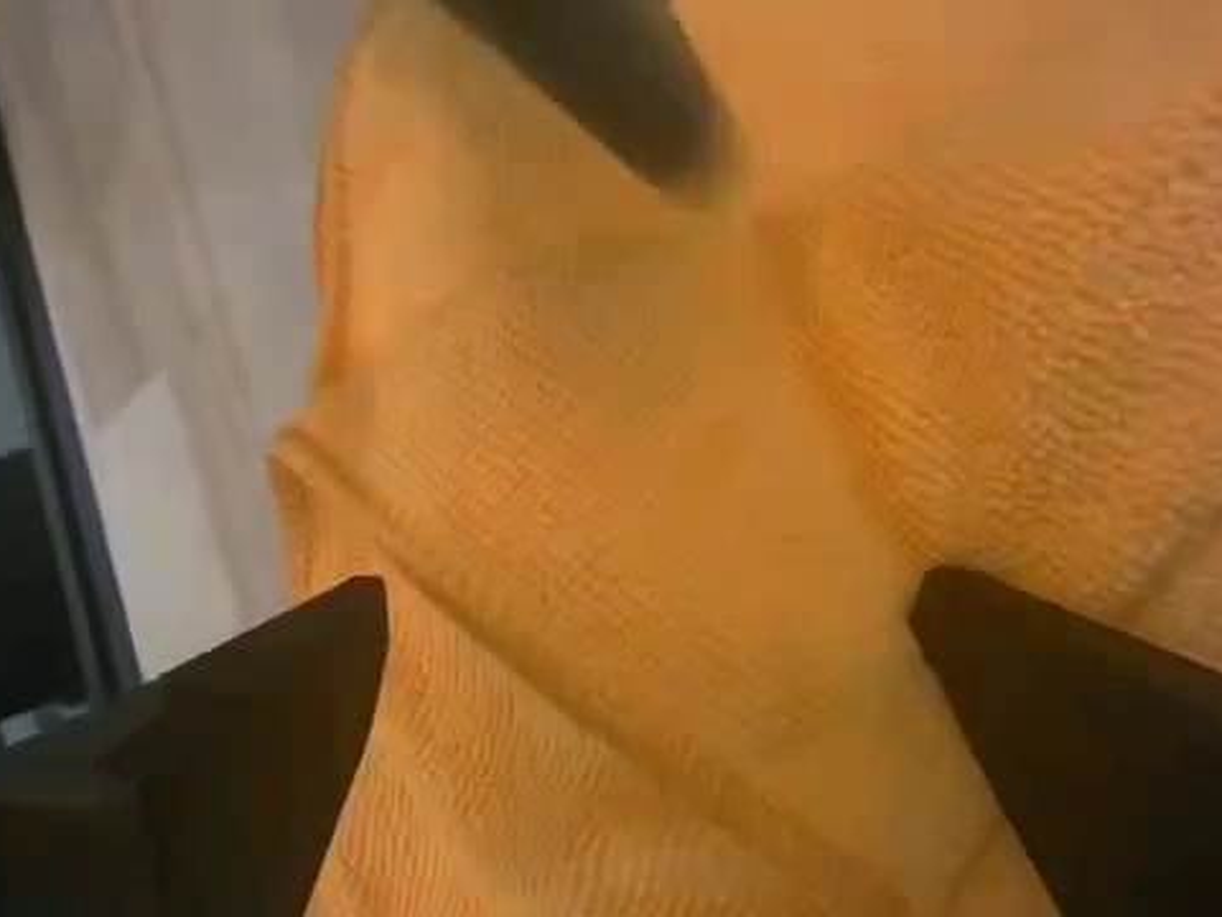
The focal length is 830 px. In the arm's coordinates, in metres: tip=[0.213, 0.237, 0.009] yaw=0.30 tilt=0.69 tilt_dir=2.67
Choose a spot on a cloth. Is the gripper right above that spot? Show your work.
Cloth: pixel (604, 714)
Spot straight below the gripper: (675, 602)
Error right in the image ≈ -0.010 m
Error up in the image ≈ -0.016 m
Image right, in the arm's axes = (cos(yaw), sin(yaw)) = (cos(0.30), sin(0.30)) = (0.955, 0.296)
Image up, in the arm's axes = (-sin(yaw), cos(yaw)) = (-0.296, 0.955)
Move = error right × image right + error up × image up = -0.010 × (0.955, 0.296) + (-0.016) × (-0.296, 0.955) = (-0.005, -0.018) m
New position = tip + move = (0.213, 0.237) + (-0.005, -0.018) = (0.208, 0.219) m
Distance to move = √((-0.005)² + (-0.018)²) = 0.019 m
Lined up (within 0.02 m)? 0.019 < 0.02, so yes
